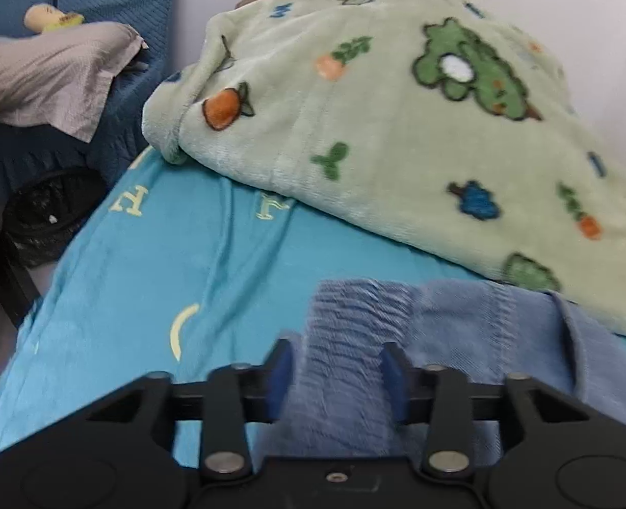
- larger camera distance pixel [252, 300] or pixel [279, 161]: pixel [279, 161]
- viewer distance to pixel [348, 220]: 38.7 cm
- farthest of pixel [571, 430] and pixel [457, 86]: pixel [457, 86]
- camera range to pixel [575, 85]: 80.3 cm
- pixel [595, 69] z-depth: 75.5 cm
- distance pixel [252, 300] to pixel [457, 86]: 33.5 cm
